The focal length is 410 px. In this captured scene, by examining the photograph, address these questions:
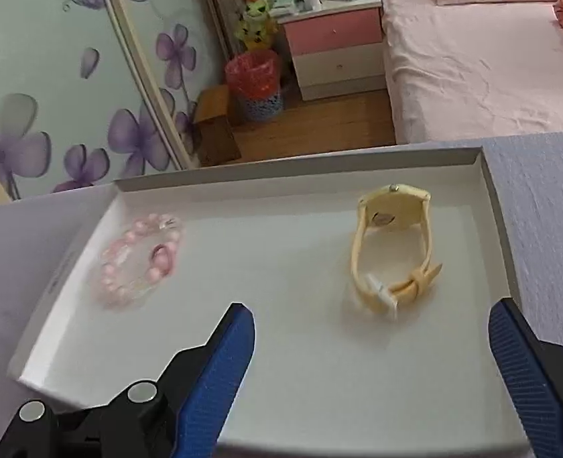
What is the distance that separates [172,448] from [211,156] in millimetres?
1800

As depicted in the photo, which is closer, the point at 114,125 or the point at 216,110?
the point at 114,125

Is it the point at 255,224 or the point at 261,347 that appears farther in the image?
the point at 255,224

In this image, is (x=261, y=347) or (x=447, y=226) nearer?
(x=261, y=347)

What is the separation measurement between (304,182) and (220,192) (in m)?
0.074

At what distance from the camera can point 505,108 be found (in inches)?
32.55

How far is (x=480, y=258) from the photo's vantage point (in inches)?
9.31

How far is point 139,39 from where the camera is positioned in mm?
1363

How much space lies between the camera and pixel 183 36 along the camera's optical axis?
5.620ft

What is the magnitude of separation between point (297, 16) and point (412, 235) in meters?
1.697

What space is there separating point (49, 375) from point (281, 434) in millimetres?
195

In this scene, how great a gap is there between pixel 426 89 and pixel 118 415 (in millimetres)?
1062

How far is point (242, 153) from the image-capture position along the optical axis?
1802 mm

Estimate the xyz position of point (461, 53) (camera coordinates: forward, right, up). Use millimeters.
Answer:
(1071, 522, 529)

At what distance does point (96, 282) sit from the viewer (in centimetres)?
32.8

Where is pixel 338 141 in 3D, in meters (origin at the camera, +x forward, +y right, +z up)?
(1.659, 0.228, 0.357)

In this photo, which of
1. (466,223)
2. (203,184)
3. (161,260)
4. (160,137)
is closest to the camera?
(466,223)

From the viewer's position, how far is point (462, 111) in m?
0.860

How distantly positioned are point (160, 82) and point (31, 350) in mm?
1465

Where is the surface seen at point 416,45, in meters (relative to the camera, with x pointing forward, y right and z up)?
(1.176, 0.413, 0.589)

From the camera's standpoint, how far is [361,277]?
0.843 feet

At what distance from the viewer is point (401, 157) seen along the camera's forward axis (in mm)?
289

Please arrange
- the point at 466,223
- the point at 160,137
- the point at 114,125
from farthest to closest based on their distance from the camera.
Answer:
the point at 160,137 → the point at 114,125 → the point at 466,223
